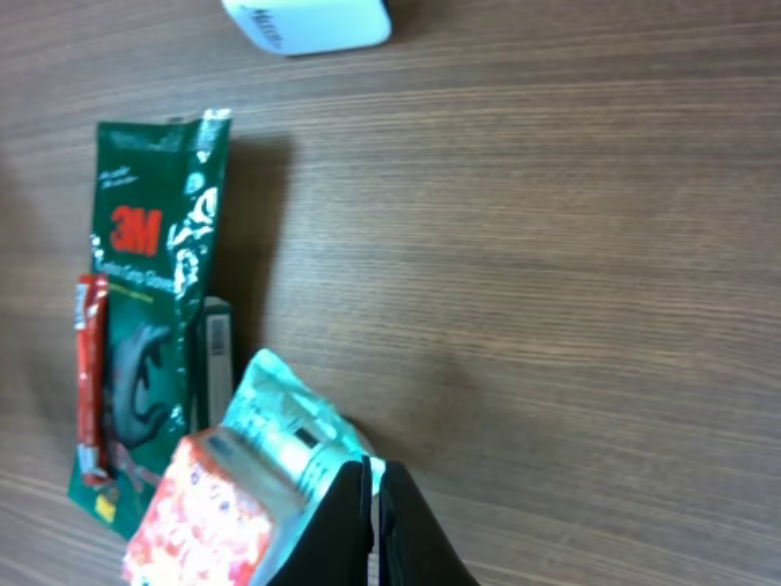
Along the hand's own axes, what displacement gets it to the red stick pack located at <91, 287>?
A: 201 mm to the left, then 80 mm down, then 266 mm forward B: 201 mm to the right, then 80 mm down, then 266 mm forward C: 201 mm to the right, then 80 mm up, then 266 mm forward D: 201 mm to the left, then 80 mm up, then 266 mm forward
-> A
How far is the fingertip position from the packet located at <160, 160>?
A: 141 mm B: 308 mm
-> B
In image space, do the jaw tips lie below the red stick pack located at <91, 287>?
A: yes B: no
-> A
